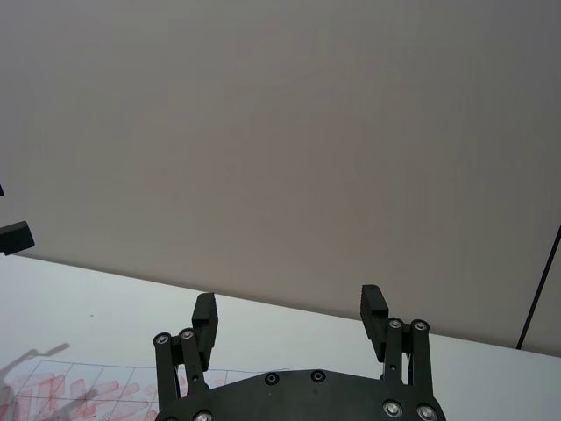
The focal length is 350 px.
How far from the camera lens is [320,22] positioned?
12.21 inches

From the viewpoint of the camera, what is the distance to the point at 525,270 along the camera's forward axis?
343 mm

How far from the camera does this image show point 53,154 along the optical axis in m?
0.456

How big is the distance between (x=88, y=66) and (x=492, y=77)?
1.365 ft

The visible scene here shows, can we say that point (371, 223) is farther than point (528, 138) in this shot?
Yes

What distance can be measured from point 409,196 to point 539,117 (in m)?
0.125

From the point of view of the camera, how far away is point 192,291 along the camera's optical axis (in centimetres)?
46.5

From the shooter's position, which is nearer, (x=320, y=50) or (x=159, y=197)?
(x=320, y=50)

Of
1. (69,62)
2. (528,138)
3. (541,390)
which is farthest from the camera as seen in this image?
(69,62)

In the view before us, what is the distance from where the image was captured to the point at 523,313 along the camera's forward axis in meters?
0.361

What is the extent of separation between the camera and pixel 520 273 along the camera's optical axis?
346 millimetres

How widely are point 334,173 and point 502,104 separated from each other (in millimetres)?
159

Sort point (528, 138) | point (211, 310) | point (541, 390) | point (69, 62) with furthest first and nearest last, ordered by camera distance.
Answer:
point (69, 62), point (541, 390), point (528, 138), point (211, 310)

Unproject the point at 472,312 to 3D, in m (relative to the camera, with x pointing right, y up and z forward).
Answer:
(0.211, -0.112, 0.377)

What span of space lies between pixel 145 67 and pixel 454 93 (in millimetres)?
313

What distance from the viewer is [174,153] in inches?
15.95

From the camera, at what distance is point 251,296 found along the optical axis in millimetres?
455

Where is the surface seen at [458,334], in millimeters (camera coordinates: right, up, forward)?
(204, -142, 392)

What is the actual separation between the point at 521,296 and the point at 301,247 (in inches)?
9.26

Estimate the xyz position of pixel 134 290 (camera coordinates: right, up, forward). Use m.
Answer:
(-0.194, -0.107, 0.458)

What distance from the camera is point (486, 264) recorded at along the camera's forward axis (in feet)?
1.155

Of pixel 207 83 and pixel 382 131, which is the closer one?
pixel 382 131

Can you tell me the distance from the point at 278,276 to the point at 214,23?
11.38 inches
